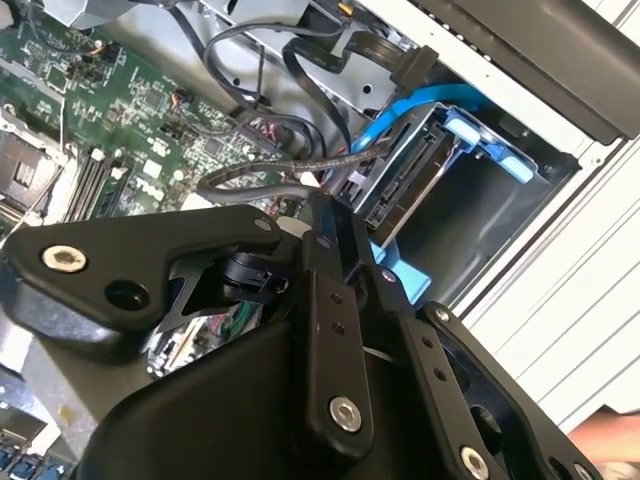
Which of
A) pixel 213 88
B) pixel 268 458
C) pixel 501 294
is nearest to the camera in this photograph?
pixel 268 458

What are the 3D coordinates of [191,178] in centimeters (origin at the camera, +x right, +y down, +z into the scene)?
(-10.9, -5.1, 33.8)

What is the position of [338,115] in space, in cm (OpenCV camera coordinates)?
(1.1, -7.0, 22.7)

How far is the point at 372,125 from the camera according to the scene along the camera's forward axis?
24.3cm

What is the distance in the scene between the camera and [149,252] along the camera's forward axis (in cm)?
8.3

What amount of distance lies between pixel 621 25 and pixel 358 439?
36.4 centimetres

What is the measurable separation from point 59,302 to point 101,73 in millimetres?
316

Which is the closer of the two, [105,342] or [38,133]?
[105,342]

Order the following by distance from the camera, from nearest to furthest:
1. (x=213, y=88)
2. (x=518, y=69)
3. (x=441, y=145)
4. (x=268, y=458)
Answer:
(x=268, y=458) < (x=518, y=69) < (x=441, y=145) < (x=213, y=88)

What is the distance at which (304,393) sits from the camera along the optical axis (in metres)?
0.068

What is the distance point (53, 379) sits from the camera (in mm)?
66

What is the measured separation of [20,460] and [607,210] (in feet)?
1.707

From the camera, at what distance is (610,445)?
0.535 m

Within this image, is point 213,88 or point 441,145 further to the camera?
point 213,88

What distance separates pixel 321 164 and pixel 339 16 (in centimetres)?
7.9

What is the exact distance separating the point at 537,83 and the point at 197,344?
35.0 centimetres

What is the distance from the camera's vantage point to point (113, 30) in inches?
12.30

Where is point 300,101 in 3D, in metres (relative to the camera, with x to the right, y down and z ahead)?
(-0.015, -0.111, 0.320)

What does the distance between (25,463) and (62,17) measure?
12.89 inches

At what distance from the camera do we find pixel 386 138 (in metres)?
0.219

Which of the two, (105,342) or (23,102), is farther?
(23,102)

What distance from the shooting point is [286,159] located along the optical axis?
32.7 cm

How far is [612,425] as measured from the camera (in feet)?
1.771
